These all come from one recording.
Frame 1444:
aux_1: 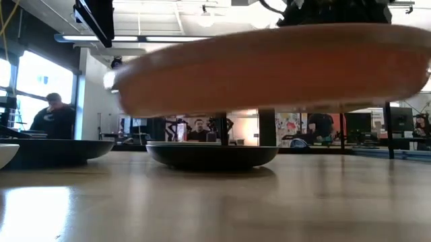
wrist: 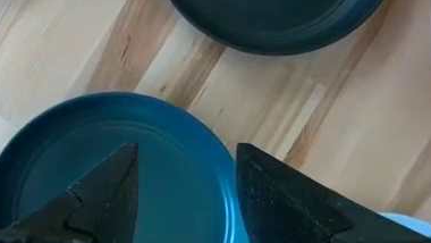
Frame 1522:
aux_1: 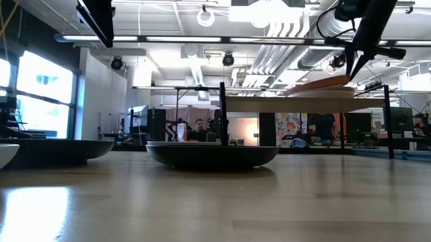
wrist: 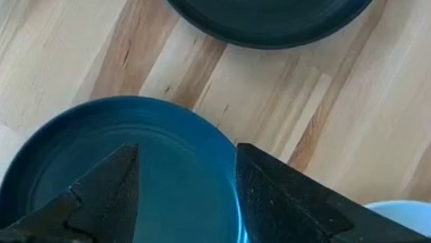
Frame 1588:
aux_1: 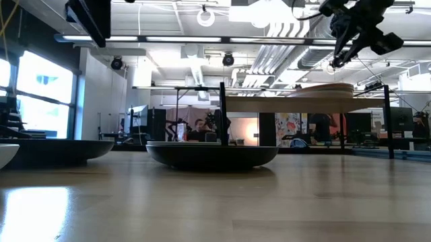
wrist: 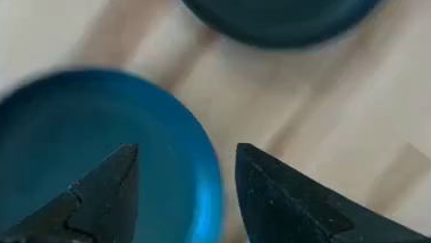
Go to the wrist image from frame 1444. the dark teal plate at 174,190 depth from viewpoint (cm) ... 29.0
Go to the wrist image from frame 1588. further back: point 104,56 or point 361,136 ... point 361,136
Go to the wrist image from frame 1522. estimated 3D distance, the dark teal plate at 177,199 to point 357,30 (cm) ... 19.9
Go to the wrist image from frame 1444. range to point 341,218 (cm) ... 6.9
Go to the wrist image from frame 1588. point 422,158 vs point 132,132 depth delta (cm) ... 6.9
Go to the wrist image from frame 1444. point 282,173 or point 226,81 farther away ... point 226,81
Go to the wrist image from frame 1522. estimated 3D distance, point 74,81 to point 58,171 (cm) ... 7.3
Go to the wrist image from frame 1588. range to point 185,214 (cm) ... 29.1
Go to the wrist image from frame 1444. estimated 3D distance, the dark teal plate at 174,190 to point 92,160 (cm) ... 6.8
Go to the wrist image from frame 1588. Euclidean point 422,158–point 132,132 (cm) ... 25.1
